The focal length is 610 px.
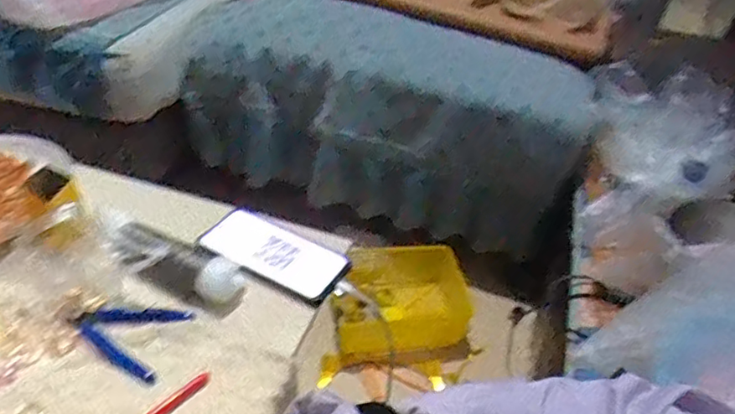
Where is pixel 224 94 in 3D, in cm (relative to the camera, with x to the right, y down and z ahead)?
(-29.8, -23.5, 126.4)

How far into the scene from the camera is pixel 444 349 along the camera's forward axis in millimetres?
1190

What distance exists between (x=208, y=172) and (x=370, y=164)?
15.52 inches

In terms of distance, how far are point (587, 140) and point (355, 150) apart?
0.441 meters

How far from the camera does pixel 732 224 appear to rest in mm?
1078

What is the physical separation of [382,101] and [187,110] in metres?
0.449

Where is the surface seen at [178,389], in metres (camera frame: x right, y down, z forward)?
(-0.162, 0.157, 0.522)

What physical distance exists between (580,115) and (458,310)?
44.9cm

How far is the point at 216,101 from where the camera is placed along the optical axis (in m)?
1.281

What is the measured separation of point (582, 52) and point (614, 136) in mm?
164

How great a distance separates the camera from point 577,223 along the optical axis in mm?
1022

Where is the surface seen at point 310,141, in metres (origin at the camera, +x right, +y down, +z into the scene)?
(-0.114, -0.132, 1.212)

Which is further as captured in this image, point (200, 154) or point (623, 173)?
point (200, 154)

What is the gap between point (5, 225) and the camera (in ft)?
2.082

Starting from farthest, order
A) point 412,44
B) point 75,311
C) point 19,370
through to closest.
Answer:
point 412,44 > point 75,311 > point 19,370

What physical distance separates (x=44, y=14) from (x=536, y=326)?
1088 millimetres

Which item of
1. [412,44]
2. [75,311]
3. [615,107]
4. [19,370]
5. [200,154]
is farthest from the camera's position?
[200,154]

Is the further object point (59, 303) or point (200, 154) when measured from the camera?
point (200, 154)

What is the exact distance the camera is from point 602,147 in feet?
3.717

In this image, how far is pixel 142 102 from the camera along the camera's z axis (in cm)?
119.7

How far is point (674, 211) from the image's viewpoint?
106.3cm

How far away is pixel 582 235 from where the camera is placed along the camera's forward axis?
3.363 ft
